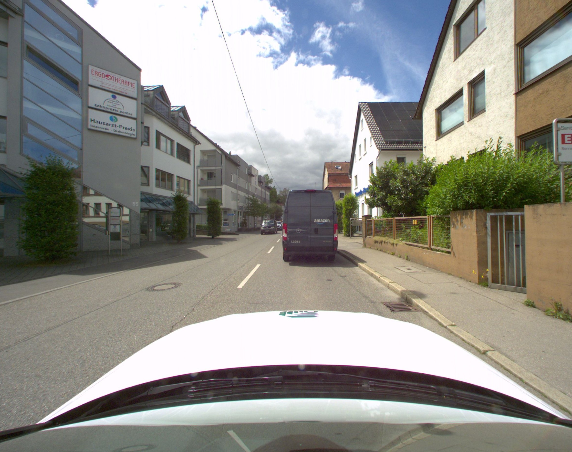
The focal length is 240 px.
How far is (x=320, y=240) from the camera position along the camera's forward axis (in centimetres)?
833

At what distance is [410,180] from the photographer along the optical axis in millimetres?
9113

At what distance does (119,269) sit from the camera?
8.36 meters

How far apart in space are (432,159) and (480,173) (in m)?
5.20

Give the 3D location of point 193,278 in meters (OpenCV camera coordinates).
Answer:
(-2.54, 1.42, 6.71)

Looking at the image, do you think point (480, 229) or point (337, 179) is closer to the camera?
point (480, 229)

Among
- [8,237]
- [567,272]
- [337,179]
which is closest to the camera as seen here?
[567,272]

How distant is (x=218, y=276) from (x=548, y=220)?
274 inches

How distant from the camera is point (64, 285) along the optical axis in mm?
6334

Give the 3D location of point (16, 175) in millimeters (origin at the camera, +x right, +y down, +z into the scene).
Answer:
(-11563, -2152, 10618)

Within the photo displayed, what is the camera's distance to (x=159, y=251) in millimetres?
13126

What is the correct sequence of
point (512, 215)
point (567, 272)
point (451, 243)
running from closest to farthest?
point (567, 272) < point (512, 215) < point (451, 243)

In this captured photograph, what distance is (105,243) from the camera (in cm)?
1256

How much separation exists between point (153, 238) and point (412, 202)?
63.0 ft

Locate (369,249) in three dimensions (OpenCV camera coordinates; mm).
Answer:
(4112, 1120, 11533)

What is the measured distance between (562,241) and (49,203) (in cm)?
1390

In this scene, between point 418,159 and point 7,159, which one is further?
point 7,159

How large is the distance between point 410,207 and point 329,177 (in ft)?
123

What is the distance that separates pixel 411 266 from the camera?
6957mm

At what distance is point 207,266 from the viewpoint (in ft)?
28.0

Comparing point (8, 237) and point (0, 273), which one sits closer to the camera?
point (0, 273)

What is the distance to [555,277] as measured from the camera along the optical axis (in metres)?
3.41

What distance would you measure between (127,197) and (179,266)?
7.04m
